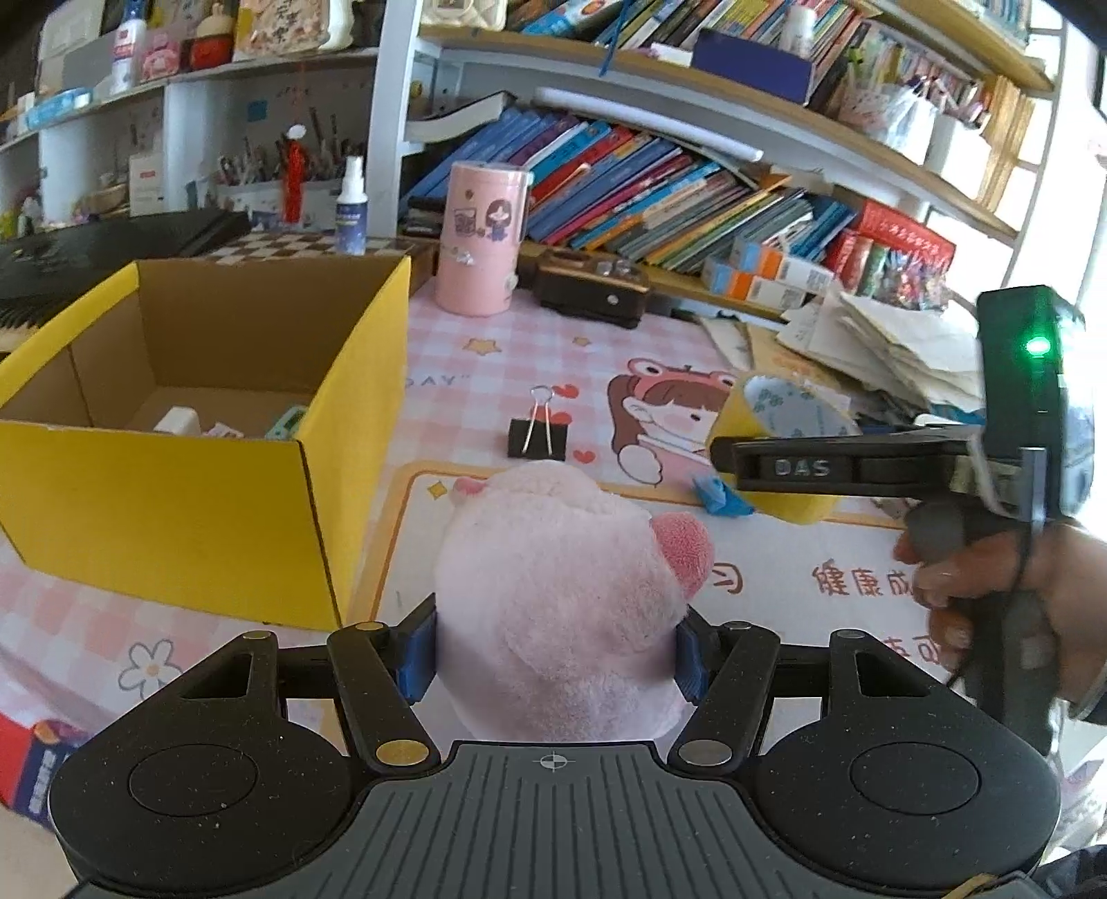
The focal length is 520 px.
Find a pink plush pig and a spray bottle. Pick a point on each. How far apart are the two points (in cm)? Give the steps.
Pink plush pig: pixel (561, 602), depth ≈ 11.2 cm
Spray bottle: pixel (351, 208), depth ≈ 43.9 cm
Offset in the image plane ≈ 36.2 cm
Depth offset = 43.9 - 11.2 = 32.7 cm
Distance = sqrt(offset in the image plane^2 + depth offset^2) = sqrt(36.2^2 + 32.7^2) = 48.8 cm
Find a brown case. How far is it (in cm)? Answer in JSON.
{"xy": [592, 288], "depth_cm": 54.5}
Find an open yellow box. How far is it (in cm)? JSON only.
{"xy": [208, 485], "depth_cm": 15.9}
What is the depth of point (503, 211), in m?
0.458
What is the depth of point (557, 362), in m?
0.474
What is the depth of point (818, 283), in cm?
62.2
